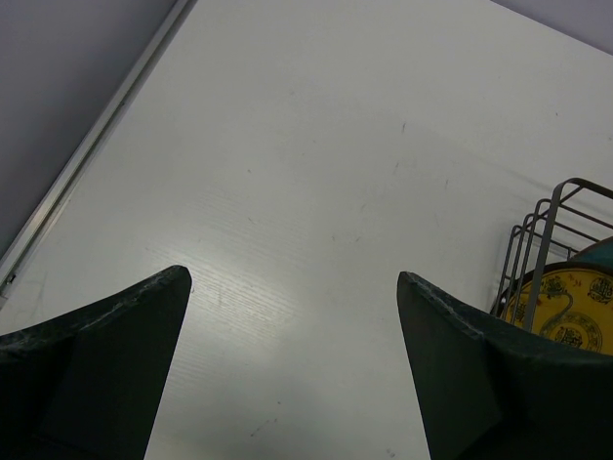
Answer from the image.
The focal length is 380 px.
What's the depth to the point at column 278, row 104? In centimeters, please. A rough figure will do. 45 cm.
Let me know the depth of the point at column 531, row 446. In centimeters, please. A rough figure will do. 6 cm.
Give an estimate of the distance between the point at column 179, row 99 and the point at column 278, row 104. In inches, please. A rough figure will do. 4 in.
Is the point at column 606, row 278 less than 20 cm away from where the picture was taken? No.
